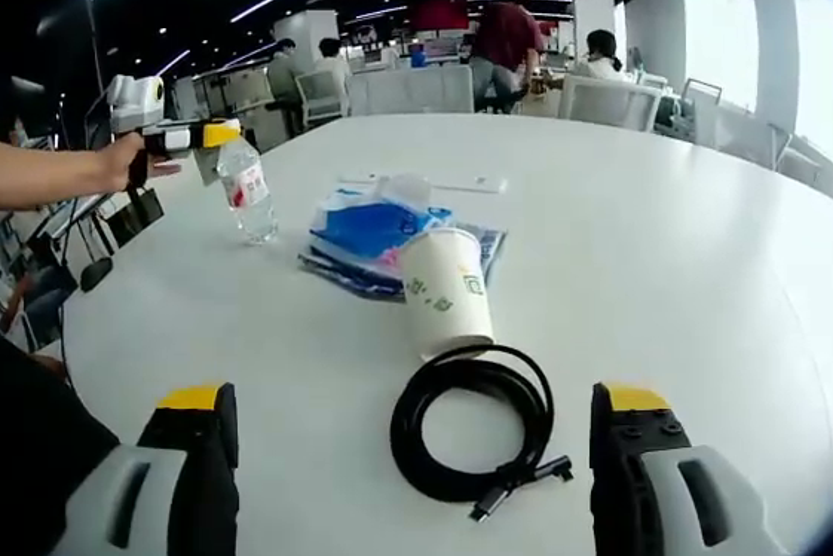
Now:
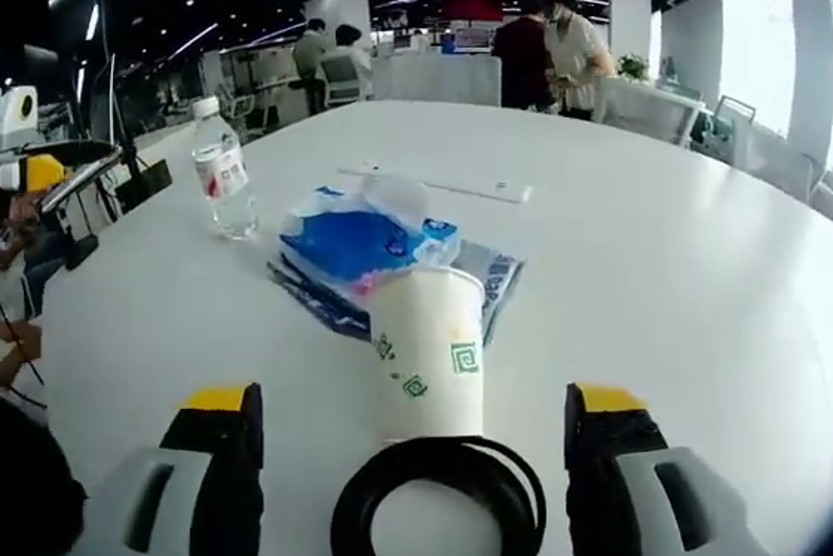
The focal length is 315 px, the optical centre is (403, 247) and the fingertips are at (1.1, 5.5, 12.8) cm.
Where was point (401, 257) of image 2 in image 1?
[413, 235]
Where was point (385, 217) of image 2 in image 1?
[397, 206]
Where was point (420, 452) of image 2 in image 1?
[452, 363]
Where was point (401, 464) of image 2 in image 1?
[441, 371]
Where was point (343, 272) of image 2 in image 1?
[368, 252]
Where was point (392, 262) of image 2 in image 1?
[406, 239]
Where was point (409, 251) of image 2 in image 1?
[419, 229]
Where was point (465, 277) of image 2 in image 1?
[466, 235]
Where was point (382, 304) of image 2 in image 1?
[410, 258]
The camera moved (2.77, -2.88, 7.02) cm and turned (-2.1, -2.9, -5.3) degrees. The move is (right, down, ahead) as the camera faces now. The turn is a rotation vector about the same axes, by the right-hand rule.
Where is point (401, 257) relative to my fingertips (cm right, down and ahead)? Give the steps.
In image 1: (413, 235)
Lens distortion: small
Corrected for the turn = (413, 235) rotated by (2.1, 2.9, 5.3) degrees = (431, 225)
Parallax in y = 225 − 257 = -32 px
Pixels from centre = 225 − 247 = -22 px
Depth = (focal length × move down − pixels from centre × move ahead) ÷ parallax = (315 × (-2.88) − (-22) × 7.02) ÷ (-32) = (-907.2 − (-154.44)) ÷ (-32) = -752.76 ÷ (-32) = 23.5 cm
Right of the camera = (x − centre x) × depth ÷ focal length = (401 − 403) × 23.5 ÷ 315 = -0.1 cm
Down from the camera = (y − centre y) × depth ÷ focal length = (257 − 247) × 23.5 ÷ 315 = 0.7 cm
Offset = (right, down, depth) − fingertips = (-0.1, 0.7, 23.5) − (1.1, 5.5, 12.8) = (-1.2, -4.8, 10.7) cm
Between the fingers? no
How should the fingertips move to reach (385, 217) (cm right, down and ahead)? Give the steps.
In image 1: (397, 206)
Lens distortion: small
Corrected for the turn = (397, 206) rotated by (2.1, 2.9, 5.3) degrees = (417, 195)
Parallax in x = 417 − 385 = 32 px
Pixels from centre = 417 − 403 = 14 px
Depth = (focal length × move right − pixels from centre × move ahead) ÷ parallax = (315 × 2.77 − 14 × 7.02) ÷ 32 = (872.55 − 98.28) ÷ 32 = 774.27 ÷ 32 = 24.2 cm
Right of the camera = (x − centre x) × depth ÷ focal length = (385 − 403) × 24.2 ÷ 315 = -1.4 cm
Down from the camera = (y − centre y) × depth ÷ focal length = (217 − 247) × 24.2 ÷ 315 = -2.3 cm
Offset = (right, down, depth) − fingertips = (-1.4, -2.3, 24.2) − (1.1, 5.5, 12.8) = (-2.5, -7.8, 11.4) cm
Between the fingers? no
